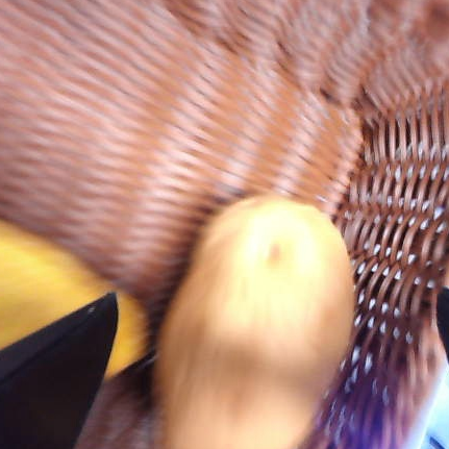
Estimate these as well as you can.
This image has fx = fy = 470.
State the distance between the gripper fingertips and the potato at column 255, row 320. Tell me briefly.
Answer: The separation between the fingertips and the potato at column 255, row 320 measures 0.053 meters.
